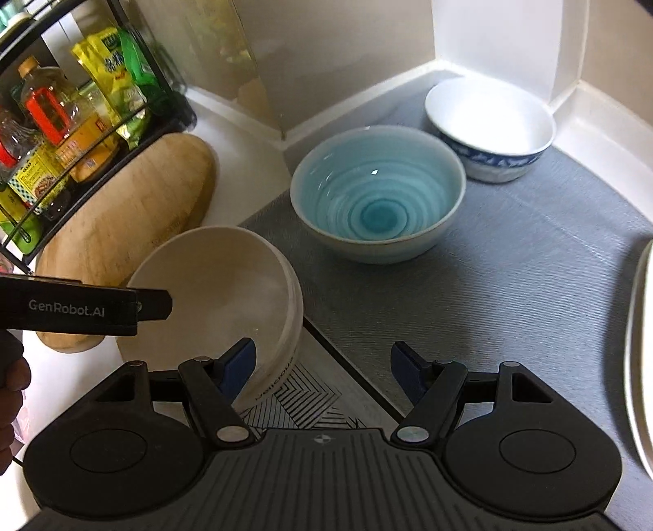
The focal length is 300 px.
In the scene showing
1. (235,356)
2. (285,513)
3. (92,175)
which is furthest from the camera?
(92,175)

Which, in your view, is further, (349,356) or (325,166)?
(325,166)

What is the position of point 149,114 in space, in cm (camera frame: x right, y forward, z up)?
(-27.7, 37.0, 25.0)

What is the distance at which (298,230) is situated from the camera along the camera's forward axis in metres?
0.244

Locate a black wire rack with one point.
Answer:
[82,135]

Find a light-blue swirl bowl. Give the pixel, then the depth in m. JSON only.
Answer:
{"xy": [378, 196], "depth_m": 0.243}

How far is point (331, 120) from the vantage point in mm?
245

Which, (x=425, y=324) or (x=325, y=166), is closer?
(x=425, y=324)

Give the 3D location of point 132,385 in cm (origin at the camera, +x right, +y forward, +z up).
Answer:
(-5.7, 7.2, -3.3)

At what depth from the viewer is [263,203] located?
0.900 feet

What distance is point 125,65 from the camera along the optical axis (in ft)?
0.955

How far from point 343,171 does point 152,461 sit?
0.233 meters

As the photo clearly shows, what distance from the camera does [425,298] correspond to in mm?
195

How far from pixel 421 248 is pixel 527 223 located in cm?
11.1

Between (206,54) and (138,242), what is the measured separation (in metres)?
0.211

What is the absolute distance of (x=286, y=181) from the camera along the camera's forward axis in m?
0.271

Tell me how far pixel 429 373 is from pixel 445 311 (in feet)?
0.349

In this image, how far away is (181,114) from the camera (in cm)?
39.9

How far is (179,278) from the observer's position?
17.4 cm
